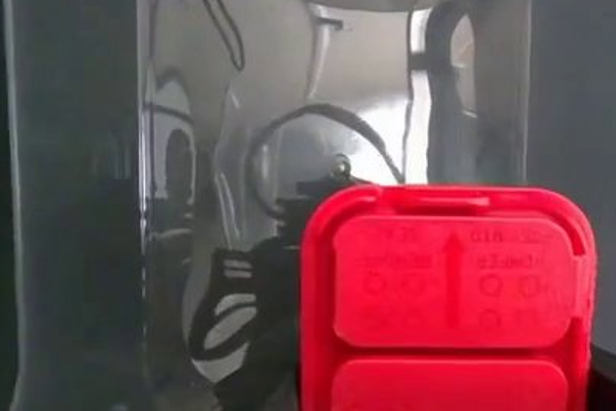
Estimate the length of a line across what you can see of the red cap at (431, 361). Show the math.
True size: about 4.4 cm
Edges: (300, 361), (590, 361)
Apparent size = 590 - 300 = 290 px
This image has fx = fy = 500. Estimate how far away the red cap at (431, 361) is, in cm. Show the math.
Distance = focal length * true size / apparent size = 500 * 4.4 / 290 = 7.6 cm
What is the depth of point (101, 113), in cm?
15.1
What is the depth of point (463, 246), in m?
0.072
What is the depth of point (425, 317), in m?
0.073
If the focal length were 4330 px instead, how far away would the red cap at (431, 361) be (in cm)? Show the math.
Distance = focal length * true size / apparent size = 4330 * 4.4 / 290 = 65.7 cm
